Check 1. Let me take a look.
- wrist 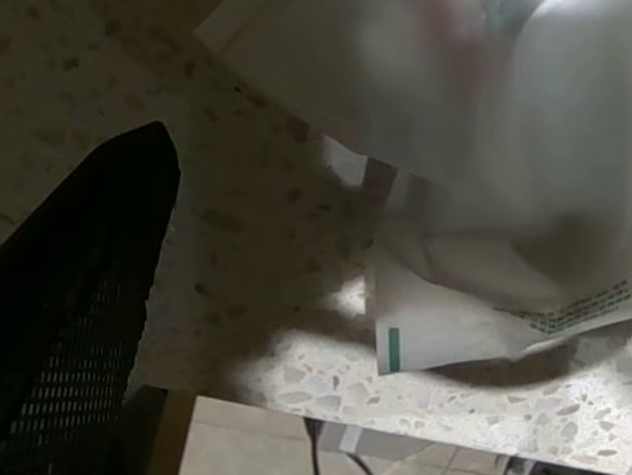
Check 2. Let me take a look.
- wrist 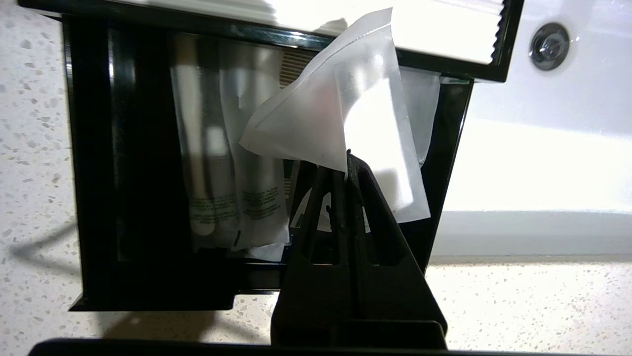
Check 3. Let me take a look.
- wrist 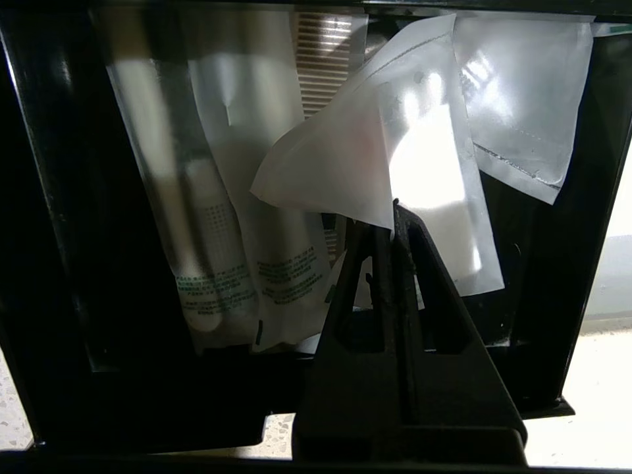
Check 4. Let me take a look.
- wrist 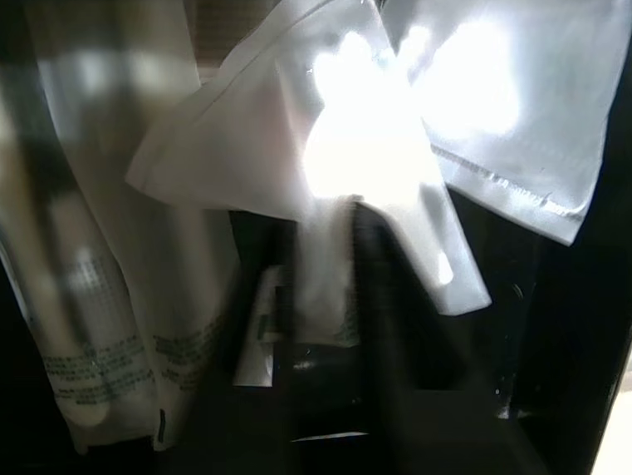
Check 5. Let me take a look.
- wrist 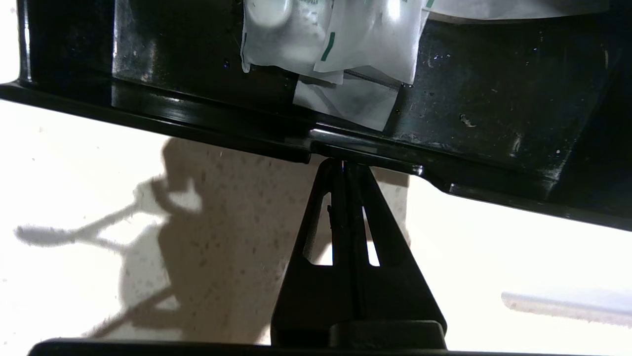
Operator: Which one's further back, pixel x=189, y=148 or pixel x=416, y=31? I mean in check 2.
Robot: Pixel x=189, y=148.
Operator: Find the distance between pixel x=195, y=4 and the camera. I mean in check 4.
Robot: 4.7 inches.
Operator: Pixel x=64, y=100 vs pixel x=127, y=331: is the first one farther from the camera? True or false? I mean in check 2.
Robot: False.
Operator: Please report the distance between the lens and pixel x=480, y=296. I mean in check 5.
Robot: 7.5 inches.
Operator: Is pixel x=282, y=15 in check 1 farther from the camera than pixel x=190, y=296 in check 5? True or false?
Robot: False.
